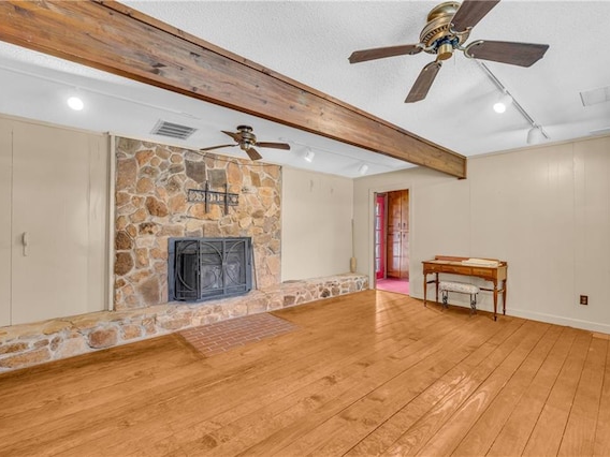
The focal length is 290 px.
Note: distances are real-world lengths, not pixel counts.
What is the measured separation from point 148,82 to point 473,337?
382cm

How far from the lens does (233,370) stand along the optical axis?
2582 millimetres

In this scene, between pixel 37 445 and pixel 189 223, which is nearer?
pixel 37 445

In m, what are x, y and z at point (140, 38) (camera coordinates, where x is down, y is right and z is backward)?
(-1.05, -0.91, -1.64)

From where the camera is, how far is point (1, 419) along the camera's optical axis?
6.54ft

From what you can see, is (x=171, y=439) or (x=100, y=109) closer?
(x=171, y=439)

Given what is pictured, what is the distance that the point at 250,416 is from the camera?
196 centimetres

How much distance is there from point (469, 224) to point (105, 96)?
15.7 feet

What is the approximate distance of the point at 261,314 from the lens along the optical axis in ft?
13.7

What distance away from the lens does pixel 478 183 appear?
14.2 feet

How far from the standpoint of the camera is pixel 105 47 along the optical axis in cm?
154

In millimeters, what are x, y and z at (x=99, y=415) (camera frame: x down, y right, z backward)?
(1266, -1383, -2014)

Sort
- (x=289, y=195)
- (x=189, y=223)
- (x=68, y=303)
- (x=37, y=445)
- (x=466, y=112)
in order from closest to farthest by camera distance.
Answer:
1. (x=37, y=445)
2. (x=466, y=112)
3. (x=68, y=303)
4. (x=189, y=223)
5. (x=289, y=195)

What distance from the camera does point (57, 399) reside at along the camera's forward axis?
222cm

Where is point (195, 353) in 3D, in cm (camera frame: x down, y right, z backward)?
(125, -108, -295)

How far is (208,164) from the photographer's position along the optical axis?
4.24m

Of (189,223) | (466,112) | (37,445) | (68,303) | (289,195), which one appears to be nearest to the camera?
(37,445)

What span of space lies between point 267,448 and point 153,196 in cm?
319

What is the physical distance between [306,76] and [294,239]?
336 cm

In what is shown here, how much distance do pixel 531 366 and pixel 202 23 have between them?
12.1 feet

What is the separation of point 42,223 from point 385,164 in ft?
15.2

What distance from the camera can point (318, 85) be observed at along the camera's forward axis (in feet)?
7.60
